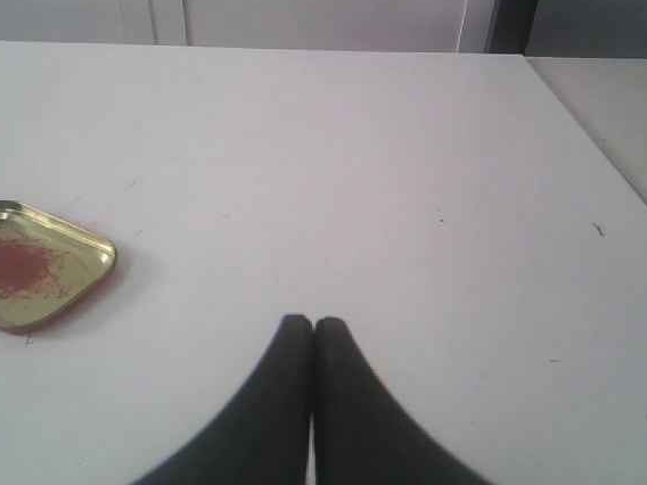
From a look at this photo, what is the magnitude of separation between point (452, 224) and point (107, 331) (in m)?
0.236

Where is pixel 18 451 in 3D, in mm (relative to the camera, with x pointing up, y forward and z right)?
(-96, 265, -140)

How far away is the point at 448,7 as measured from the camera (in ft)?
2.576

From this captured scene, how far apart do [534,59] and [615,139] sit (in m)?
0.181

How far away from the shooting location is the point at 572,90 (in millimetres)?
592

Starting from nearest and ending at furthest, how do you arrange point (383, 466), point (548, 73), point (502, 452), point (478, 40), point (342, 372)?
point (383, 466) < point (342, 372) < point (502, 452) < point (548, 73) < point (478, 40)

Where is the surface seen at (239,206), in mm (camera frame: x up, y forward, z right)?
(26, 406, -61)

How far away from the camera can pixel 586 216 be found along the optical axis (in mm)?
413

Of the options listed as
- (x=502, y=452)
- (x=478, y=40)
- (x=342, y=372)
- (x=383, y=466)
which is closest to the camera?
(x=383, y=466)

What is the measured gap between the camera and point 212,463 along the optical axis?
0.067 meters

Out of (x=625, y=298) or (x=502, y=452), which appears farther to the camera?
(x=625, y=298)

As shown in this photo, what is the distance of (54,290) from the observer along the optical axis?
33.7 cm

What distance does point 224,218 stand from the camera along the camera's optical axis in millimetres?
396

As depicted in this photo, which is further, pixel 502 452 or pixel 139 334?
pixel 139 334

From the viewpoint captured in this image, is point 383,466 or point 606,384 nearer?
point 383,466

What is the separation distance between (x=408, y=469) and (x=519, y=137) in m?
0.482

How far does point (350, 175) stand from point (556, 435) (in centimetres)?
23.5

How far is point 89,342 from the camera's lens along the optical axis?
31.2 centimetres

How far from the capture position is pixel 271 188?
16.72 inches

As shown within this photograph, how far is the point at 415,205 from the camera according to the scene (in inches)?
16.37

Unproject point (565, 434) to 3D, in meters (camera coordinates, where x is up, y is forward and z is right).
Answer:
(-0.092, 0.282, 0.116)

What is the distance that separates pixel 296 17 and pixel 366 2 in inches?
4.04

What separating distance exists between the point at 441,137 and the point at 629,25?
0.528 metres
